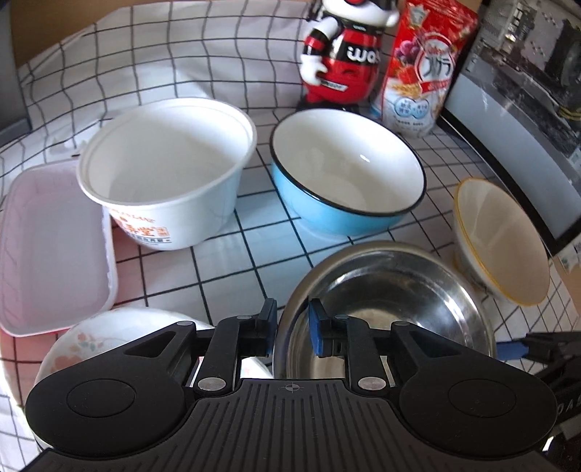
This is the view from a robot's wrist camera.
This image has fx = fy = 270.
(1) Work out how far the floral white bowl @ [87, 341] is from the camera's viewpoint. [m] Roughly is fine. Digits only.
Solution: 0.14
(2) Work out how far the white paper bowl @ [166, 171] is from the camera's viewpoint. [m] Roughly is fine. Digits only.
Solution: 0.27
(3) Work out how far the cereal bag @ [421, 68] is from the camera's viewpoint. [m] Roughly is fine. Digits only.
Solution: 0.29
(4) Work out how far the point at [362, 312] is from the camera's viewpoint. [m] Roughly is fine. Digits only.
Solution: 0.19
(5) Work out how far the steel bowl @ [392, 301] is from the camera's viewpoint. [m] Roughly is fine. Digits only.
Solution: 0.19
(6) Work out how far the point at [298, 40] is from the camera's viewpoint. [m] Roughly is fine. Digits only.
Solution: 0.34
